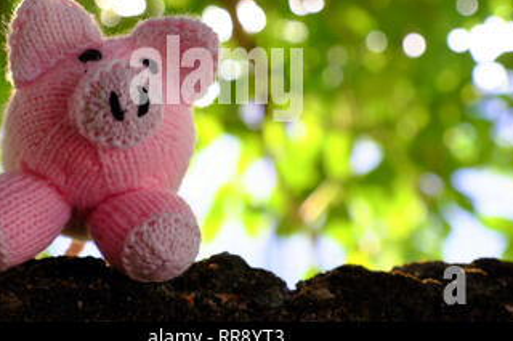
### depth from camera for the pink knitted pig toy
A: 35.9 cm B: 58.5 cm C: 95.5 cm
A: 35.9 cm

